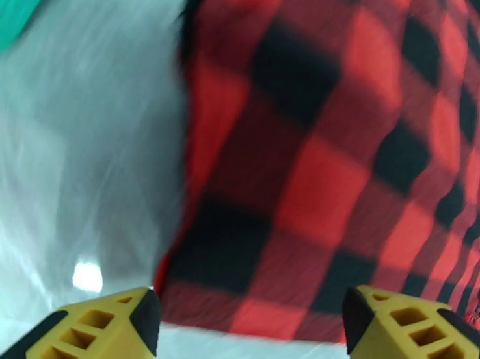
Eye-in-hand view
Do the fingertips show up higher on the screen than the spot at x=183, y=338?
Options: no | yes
yes

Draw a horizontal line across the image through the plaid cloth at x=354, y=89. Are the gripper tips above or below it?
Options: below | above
below

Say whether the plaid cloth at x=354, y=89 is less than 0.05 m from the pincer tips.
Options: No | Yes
No

